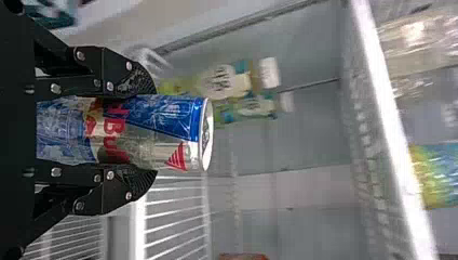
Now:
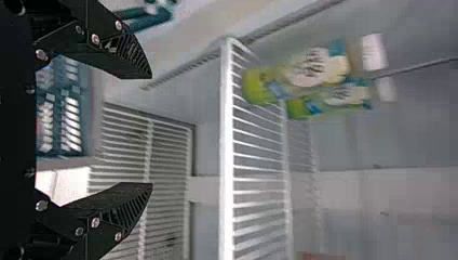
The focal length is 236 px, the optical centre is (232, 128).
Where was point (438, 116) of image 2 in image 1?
[327, 125]
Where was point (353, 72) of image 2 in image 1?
[254, 88]
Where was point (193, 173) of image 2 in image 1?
hidden
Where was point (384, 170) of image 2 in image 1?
[289, 171]
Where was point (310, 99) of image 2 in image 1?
[227, 109]
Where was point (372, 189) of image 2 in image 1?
[280, 188]
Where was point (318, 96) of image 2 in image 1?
[233, 107]
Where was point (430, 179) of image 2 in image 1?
[322, 177]
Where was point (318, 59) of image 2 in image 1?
[225, 75]
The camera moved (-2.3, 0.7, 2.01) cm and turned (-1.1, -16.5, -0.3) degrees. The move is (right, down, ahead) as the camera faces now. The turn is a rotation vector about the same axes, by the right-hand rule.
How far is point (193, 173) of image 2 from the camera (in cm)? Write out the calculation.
In image 1: hidden, so can't triangulate
Estimated depth ≈ 83.9 cm
